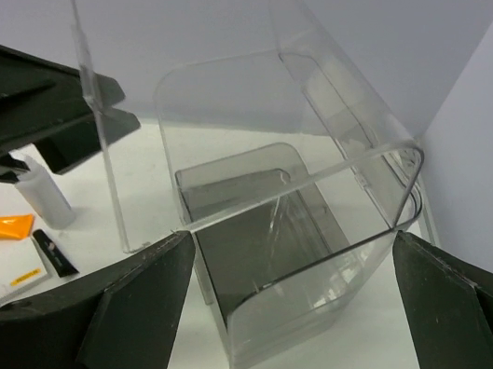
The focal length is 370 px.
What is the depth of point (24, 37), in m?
0.599
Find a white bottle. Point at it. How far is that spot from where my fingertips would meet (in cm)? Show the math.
Where the fingertips would meet: at (291, 239), depth ≈ 14.9 cm
White bottle: at (36, 184), depth ≈ 49.8 cm
Forward = object depth - fingertip depth = 49.8 - 14.9 = 34.9 cm
Right of the fingertips ≈ -34.9 cm
Down from the fingertips ≈ -2.4 cm
Distance = √(forward² + right² + down²) = √(34.9² + (-34.9)² + (-2.4)²) = 49.4 cm
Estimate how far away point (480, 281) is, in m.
0.089
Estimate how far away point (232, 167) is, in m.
0.532
